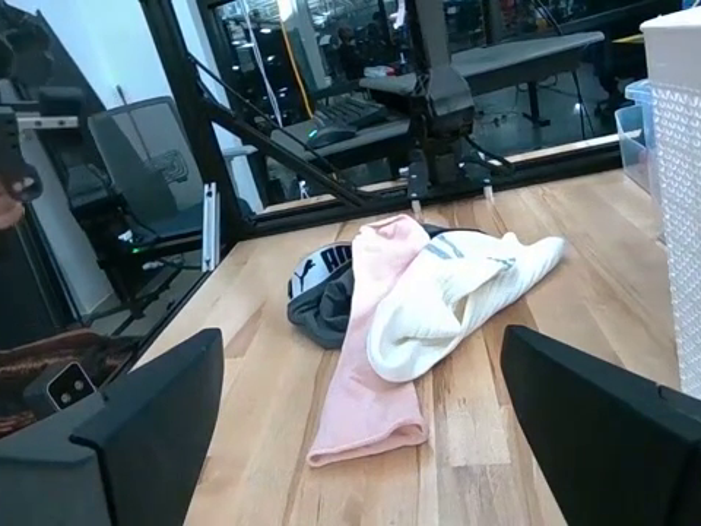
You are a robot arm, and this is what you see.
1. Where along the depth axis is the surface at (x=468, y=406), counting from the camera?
Approx. 13.2 inches
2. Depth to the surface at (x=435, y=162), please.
Approx. 28.5 inches
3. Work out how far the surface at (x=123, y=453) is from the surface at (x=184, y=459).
Approx. 0.9 inches
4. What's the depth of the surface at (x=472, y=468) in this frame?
Approx. 11.3 inches
